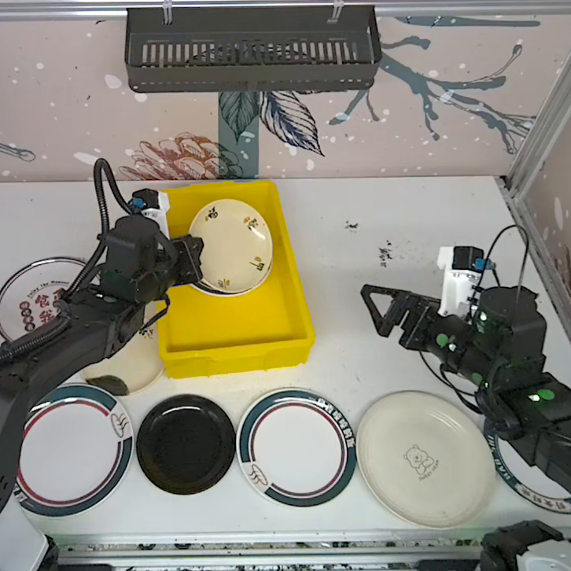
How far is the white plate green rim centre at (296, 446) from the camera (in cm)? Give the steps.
Endpoints: (269, 500), (323, 393)
Real size ~ 18.1 cm
Apparent size = sqrt((323 - 269)**2 + (500 - 393)**2) = 120 px
Focal length ~ 570 px
Distance = focal length * real size / apparent size = 570 * 18.1 / 120 = 86.0 cm
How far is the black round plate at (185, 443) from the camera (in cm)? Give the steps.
Endpoints: (156, 403), (214, 483)
Real size ~ 15.0 cm
Apparent size = sqrt((214 - 156)**2 + (483 - 403)**2) = 99 px
Distance = focal length * real size / apparent size = 570 * 15.0 / 99 = 86.4 cm
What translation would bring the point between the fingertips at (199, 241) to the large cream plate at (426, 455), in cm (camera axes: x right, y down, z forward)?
34.4, 32.2, -5.1
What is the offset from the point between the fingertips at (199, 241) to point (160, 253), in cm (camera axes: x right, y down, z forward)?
-5.3, 1.5, -10.4
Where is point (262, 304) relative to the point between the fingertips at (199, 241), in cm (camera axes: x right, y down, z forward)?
11.1, 11.6, 12.3
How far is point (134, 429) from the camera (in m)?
0.876
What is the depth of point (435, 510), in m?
0.811
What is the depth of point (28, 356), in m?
0.534
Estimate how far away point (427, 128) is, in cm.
120.5
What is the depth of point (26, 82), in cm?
110.9
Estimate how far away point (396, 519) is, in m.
0.789
